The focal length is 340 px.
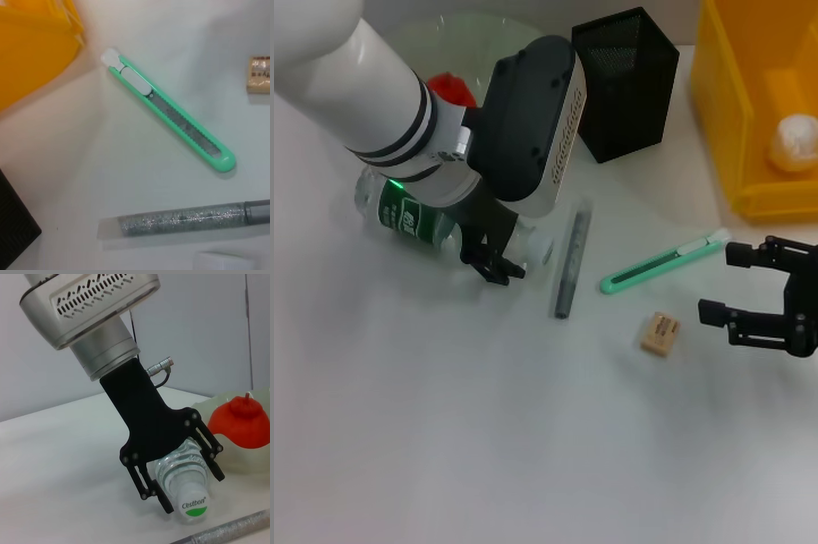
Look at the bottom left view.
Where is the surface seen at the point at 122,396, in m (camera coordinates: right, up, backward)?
(-0.012, 0.011, -0.317)

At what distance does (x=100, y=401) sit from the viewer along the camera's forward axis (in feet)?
2.794

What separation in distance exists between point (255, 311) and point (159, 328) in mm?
303

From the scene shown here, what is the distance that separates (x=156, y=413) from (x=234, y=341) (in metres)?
0.375

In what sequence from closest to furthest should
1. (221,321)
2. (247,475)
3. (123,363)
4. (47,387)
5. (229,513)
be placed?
(123,363), (229,513), (247,475), (221,321), (47,387)

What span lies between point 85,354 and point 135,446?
0.097 meters

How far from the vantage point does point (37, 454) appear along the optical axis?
0.588 meters

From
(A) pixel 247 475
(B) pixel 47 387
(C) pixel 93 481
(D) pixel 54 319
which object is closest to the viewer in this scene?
(D) pixel 54 319

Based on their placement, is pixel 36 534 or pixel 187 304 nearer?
pixel 36 534

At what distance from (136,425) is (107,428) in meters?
0.339

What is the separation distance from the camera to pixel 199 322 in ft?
2.289

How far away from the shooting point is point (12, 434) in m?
0.718

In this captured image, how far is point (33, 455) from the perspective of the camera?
589 mm

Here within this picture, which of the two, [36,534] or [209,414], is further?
[209,414]

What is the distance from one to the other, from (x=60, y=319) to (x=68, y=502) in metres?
0.248

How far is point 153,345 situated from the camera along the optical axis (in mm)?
876

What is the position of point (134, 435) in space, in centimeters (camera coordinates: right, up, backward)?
(-0.1, -2.5, -32.2)

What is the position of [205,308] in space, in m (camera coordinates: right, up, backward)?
(0.139, 0.199, -0.670)

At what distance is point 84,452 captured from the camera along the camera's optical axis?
1.846 feet

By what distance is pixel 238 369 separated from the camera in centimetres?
64.0

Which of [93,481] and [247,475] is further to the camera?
[93,481]

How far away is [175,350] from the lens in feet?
2.621

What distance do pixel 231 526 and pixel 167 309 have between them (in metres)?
0.574
